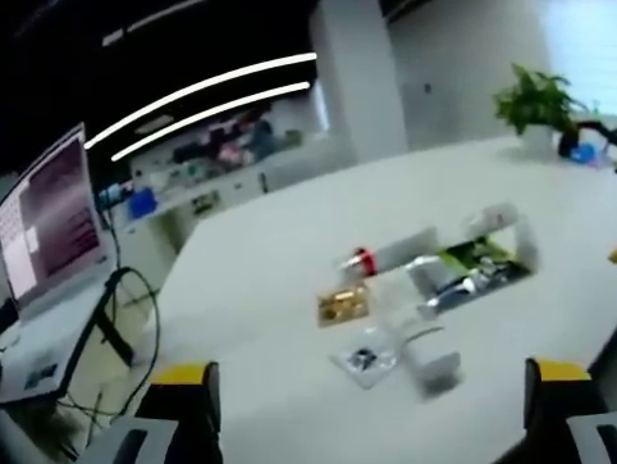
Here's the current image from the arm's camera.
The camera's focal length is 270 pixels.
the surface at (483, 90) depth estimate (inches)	79.1
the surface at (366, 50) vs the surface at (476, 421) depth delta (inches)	87.1
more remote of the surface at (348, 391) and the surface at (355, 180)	surface at (355, 180)
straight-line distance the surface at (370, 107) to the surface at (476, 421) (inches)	114.1
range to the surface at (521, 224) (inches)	14.3
